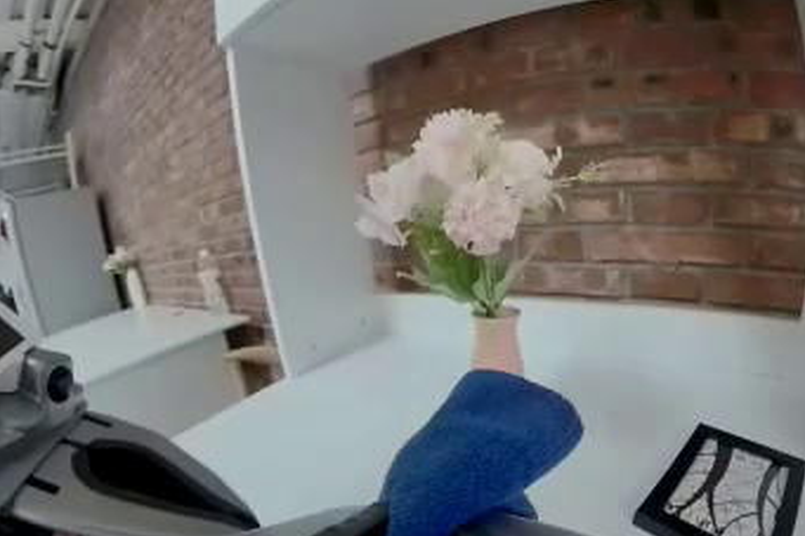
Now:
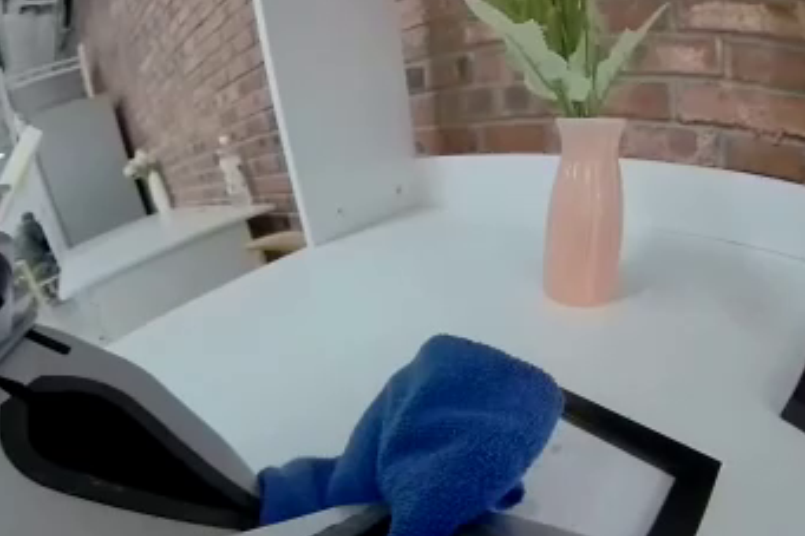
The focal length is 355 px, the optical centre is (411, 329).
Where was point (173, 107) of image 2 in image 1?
[155, 211]
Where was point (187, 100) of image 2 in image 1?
[169, 208]
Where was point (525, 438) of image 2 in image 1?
on the gripper
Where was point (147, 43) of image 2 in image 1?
[134, 148]
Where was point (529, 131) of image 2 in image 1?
hidden
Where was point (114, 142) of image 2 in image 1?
[94, 234]
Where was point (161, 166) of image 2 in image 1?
[140, 264]
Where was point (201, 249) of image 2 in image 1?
[182, 356]
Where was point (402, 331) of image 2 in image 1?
[365, 468]
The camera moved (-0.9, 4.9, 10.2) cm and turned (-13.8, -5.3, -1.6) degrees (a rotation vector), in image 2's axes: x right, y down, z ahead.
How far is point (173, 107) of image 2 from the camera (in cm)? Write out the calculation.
Same point in image 1: (155, 211)
Lens distortion: too large to triangulate
Depth ≈ 113.4 cm
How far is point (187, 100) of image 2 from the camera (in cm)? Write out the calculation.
Same point in image 1: (169, 208)
Lens distortion: too large to triangulate
Depth ≈ 103.8 cm
